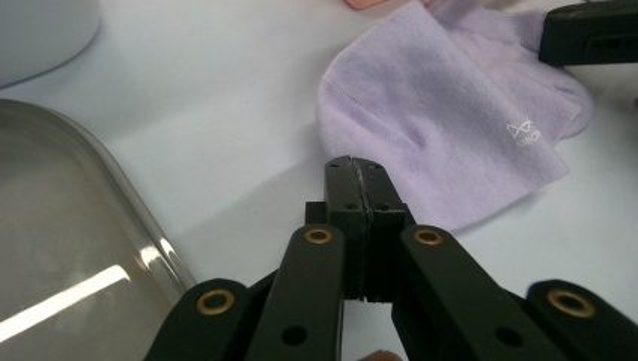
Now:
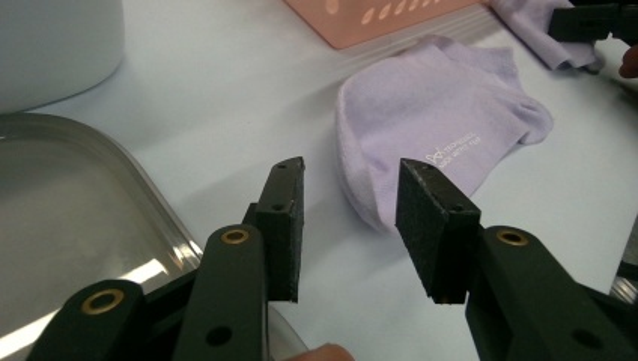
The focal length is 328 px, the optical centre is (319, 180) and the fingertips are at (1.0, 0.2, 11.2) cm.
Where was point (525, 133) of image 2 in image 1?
[575, 116]
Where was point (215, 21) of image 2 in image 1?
out of view
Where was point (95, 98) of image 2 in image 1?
[67, 76]
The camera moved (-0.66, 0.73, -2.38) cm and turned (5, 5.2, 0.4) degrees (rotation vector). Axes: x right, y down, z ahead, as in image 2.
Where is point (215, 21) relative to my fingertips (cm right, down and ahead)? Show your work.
Match in image 1: out of view, so can't triangulate
Estimated depth ≈ 16.8 cm
Right of the camera = (x - centre x) · depth / focal length = (215 - 319) · 16.8 / 328 = -5.3 cm
Down from the camera = (y - centre y) · depth / focal length = (21 - 180) · 16.8 / 328 = -8.1 cm
Offset = (right, down, depth) - fingertips = (-5.3, -8.1, 16.8) - (1.0, 0.2, 11.2) = (-6.3, -8.3, 5.6) cm
If I closed now, would that point be between the fingertips? no
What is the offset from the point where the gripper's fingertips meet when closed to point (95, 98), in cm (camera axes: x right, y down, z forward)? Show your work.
Match in image 1: (67, 76)
Lens distortion: small
Corrected for the turn = (67, 76) rotated by (-5, -5.2, -0.4) degrees = (22, 102)
Disparity in x = 22 - 95 = -73 px
Pixels from centre = 22 - 319 = -297 px
Depth = (focal length · move right - pixels from centre · move ahead) / disparity = (328 · (-0.66) - (-297) · (-2.38)) / (-73) = (-216.48 - 706.86) / (-73) = -923.34 / (-73) = 12.6 cm
Right of the camera = (x - centre x) · depth / focal length = (95 - 319) · 12.6 / 328 = -8.6 cm
Down from the camera = (y - centre y) · depth / focal length = (98 - 180) · 12.6 / 328 = -3.2 cm
Offset = (right, down, depth) - fingertips = (-8.6, -3.2, 12.6) - (1.0, 0.2, 11.2) = (-9.6, -3.4, 1.4) cm
If I closed now, would that point be between the fingertips? no
